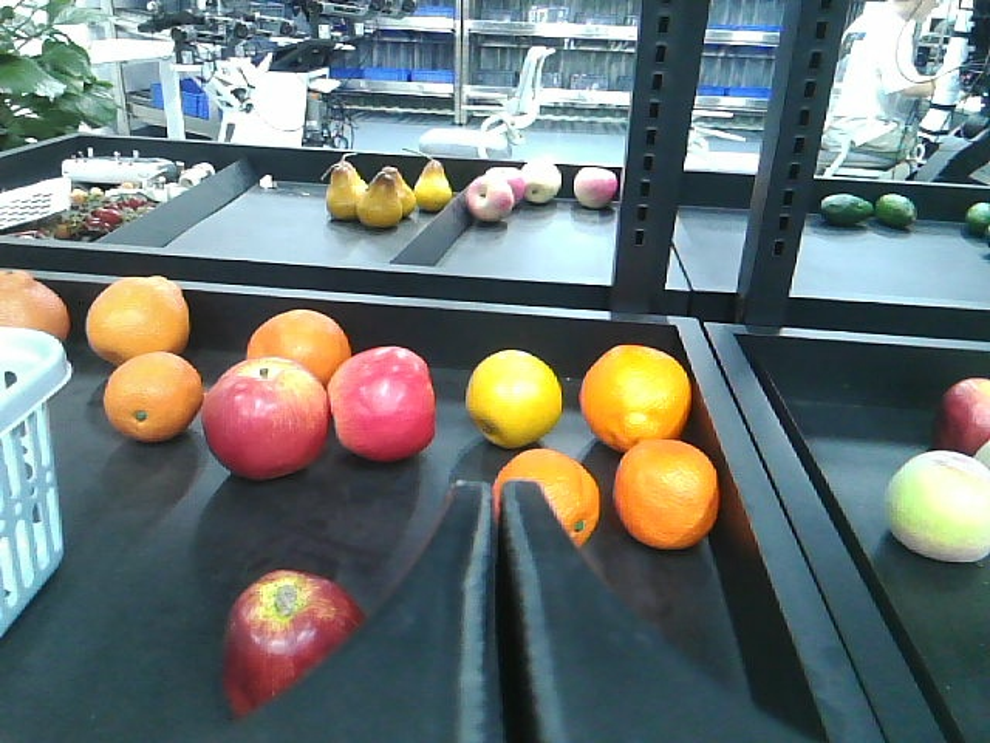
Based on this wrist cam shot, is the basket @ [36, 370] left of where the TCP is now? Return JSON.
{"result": true}

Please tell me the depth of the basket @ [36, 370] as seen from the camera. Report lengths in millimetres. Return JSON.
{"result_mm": 438}

